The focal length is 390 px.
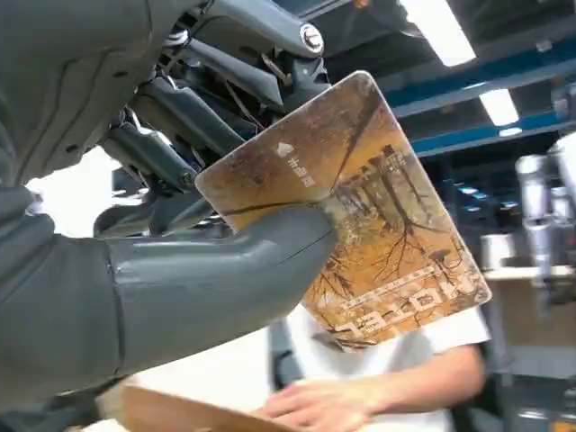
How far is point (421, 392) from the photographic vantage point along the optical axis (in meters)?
0.552

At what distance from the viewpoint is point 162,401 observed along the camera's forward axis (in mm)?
247

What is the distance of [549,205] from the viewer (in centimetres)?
159.6

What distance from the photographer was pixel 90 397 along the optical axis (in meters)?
0.484

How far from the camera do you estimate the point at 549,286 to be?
1.570 metres

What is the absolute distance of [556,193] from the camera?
1.592 m

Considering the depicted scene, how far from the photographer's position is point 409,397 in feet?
1.776
